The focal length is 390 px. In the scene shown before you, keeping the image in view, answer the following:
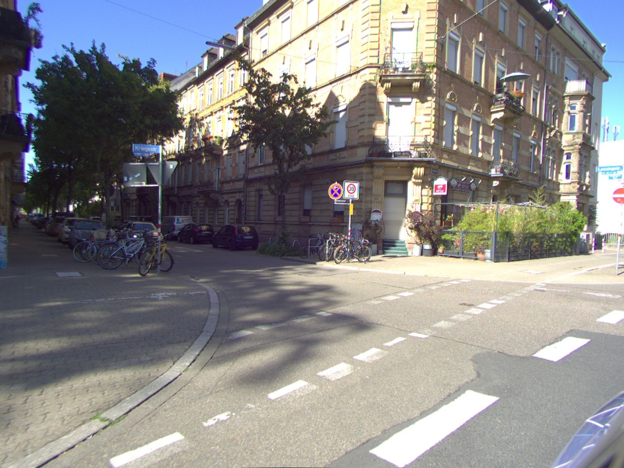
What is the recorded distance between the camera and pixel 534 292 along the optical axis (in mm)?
9642

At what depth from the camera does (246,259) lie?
1636cm

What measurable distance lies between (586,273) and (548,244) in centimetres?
694

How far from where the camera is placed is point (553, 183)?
30.2 meters

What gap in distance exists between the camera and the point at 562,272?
46.9 feet

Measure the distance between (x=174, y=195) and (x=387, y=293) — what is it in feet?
119

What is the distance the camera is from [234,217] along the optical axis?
100 ft

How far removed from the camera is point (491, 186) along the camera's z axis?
76.0 feet

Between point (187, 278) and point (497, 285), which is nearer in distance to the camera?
point (187, 278)

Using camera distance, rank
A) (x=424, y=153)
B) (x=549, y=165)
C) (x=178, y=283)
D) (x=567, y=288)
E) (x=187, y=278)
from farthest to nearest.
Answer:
(x=549, y=165)
(x=424, y=153)
(x=567, y=288)
(x=187, y=278)
(x=178, y=283)

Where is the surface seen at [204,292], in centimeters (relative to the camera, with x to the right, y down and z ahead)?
(-226, 118, 798)

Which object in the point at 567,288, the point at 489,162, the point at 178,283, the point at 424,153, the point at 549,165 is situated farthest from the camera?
the point at 549,165

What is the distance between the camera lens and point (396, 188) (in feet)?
64.9

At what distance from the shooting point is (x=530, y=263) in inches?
664

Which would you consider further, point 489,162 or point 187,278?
point 489,162

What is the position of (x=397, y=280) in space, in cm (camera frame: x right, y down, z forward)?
(232, 122, 1082)

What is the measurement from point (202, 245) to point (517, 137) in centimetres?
2148

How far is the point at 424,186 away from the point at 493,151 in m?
7.16

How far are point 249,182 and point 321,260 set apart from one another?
1456cm

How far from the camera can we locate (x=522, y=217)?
1811cm

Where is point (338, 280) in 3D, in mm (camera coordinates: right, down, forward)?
(696, 1218, 10489)

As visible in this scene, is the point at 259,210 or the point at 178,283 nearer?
the point at 178,283

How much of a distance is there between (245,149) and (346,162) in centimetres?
1194
